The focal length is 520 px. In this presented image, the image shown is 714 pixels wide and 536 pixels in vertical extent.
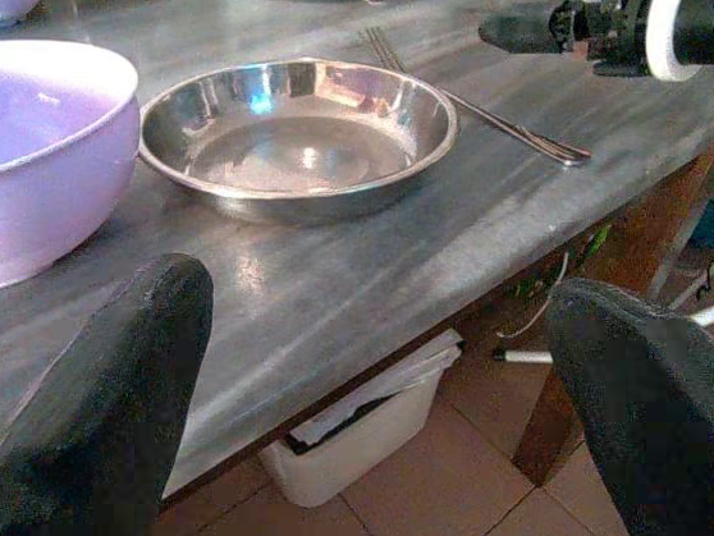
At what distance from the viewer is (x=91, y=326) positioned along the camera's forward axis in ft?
0.234

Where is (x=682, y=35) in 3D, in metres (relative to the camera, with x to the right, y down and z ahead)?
(0.151, -0.108, 0.238)

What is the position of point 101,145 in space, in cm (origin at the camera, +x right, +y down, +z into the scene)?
(-8.8, -4.3, 17.5)

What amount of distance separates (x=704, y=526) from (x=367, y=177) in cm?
22.3

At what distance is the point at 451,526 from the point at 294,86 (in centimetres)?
77.5

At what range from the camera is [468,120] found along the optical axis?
324 millimetres

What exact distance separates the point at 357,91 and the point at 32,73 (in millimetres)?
170

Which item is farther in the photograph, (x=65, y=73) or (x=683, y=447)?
(x=65, y=73)

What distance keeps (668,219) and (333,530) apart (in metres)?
0.666

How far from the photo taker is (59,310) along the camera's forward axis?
7.59 inches

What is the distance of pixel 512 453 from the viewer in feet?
3.081

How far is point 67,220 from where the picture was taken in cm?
18.1

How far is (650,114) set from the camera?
1.096ft

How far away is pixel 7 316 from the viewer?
0.190 metres

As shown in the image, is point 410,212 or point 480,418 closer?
point 410,212

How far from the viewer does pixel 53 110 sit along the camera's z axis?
232 mm

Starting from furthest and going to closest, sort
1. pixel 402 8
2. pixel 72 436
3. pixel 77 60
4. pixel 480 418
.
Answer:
pixel 480 418 > pixel 402 8 > pixel 77 60 > pixel 72 436

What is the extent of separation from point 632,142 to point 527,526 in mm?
741

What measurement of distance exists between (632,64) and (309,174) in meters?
0.176

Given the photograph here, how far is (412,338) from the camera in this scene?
0.672 ft

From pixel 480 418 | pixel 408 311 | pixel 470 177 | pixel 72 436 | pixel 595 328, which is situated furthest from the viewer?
pixel 480 418

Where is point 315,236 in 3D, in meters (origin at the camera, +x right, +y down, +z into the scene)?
(-0.019, -0.015, 0.232)

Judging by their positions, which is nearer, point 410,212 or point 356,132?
point 410,212
